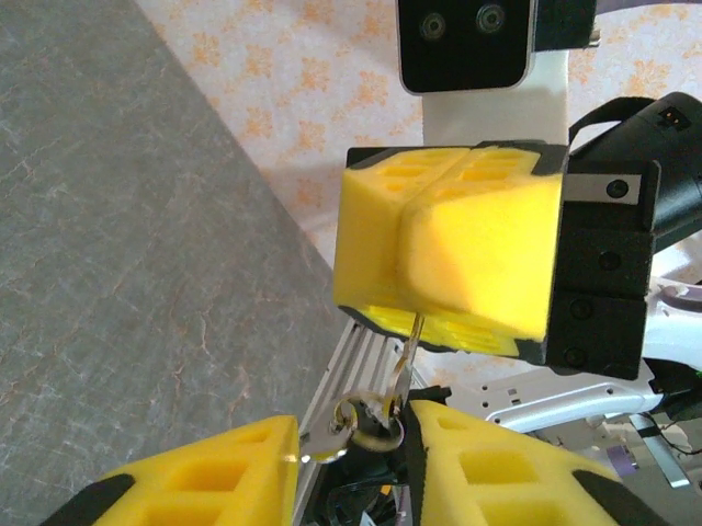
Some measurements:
camera distance the spot at pixel x=110, y=140 minus the spot at pixel x=166, y=444 - 119 mm
closer to camera (the spot at pixel x=420, y=68 vs the spot at pixel x=140, y=387) - the spot at pixel x=420, y=68
the spot at pixel x=80, y=293 depth value - 346 mm
depth at the spot at pixel x=508, y=133 - 155 mm
the spot at pixel x=112, y=215 range from camera - 413 mm
